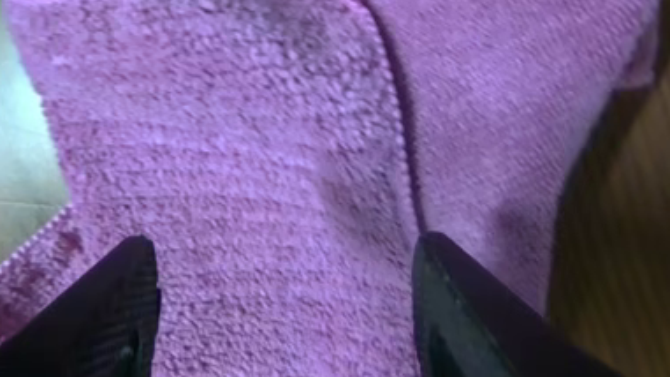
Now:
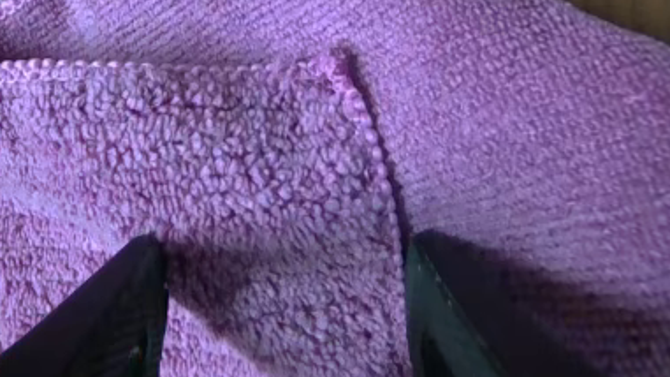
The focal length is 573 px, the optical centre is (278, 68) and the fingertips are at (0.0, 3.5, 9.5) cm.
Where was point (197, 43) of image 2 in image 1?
out of view
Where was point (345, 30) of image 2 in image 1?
out of view
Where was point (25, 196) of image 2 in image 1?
[102, 102]
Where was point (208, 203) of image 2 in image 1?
[254, 74]
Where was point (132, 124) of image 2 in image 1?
[203, 17]
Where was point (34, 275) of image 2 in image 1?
[108, 168]
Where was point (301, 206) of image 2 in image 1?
[324, 78]
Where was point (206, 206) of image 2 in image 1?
[252, 76]
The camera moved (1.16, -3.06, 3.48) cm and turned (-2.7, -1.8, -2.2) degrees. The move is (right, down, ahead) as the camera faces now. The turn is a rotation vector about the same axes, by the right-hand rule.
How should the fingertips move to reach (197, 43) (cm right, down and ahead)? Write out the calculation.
In image 1: out of view, so can't triangulate
Estimated depth ≈ 10.8 cm
Right of the camera = (x − centre x) × depth / focal length = (197 − 278) × 10.8 / 573 = -1.5 cm
Down from the camera = (y − centre y) × depth / focal length = (43 − 68) × 10.8 / 573 = -0.5 cm
Offset = (right, down, depth) − fingertips = (-1.5, -0.5, 10.8) − (0.0, 3.5, 9.5) = (-1.5, -4.0, 1.3) cm
Would the fingertips close on that exact spot? no
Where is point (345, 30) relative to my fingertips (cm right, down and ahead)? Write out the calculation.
In image 1: out of view, so can't triangulate
Estimated depth ≈ 9.7 cm
Right of the camera = (x − centre x) × depth / focal length = (345 − 278) × 9.7 / 573 = 1.1 cm
Down from the camera = (y − centre y) × depth / focal length = (30 − 68) × 9.7 / 573 = -0.6 cm
Offset = (right, down, depth) − fingertips = (1.1, -0.6, 9.7) − (0.0, 3.5, 9.5) = (1.1, -4.1, 0.2) cm
Would the fingertips close on that exact spot? no
